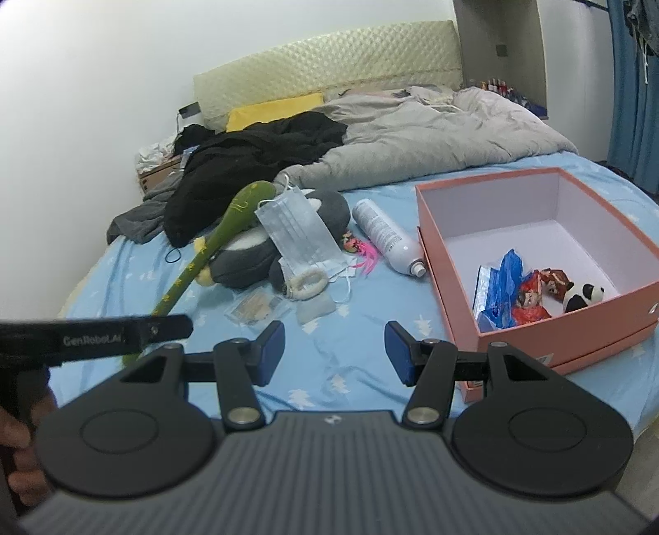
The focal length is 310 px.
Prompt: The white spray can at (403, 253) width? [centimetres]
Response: Something like 5.3 centimetres.

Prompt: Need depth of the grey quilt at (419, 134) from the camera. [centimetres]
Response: The camera is 76.3 centimetres from the grey quilt at (419, 134).

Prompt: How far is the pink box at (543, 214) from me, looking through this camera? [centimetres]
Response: 50.9 centimetres.

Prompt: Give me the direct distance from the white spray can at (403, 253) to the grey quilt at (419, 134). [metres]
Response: 0.446 metres or so.

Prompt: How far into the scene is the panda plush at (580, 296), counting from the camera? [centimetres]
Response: The depth is 29.1 centimetres.

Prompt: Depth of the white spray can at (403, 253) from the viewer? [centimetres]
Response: Estimated at 48.2 centimetres.

